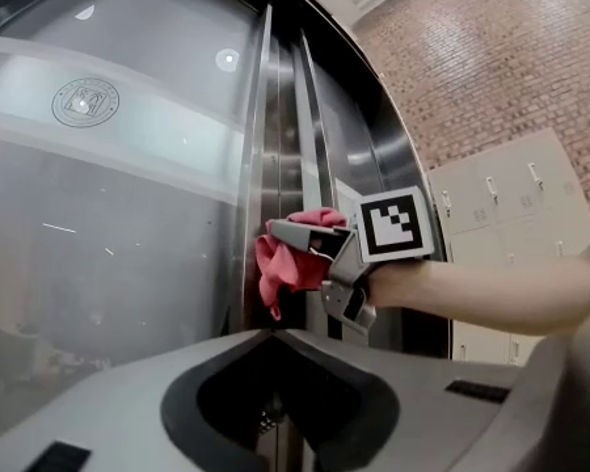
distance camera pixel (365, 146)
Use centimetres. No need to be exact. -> Close to 113 cm.
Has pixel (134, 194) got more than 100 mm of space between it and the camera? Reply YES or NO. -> YES
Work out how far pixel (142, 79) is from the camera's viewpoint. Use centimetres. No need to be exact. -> Somewhere near 27 cm.
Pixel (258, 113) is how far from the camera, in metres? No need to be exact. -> About 0.35 m from the camera.
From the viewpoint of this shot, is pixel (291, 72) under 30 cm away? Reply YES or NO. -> NO
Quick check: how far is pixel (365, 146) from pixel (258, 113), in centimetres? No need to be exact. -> Best guess: 96 cm.
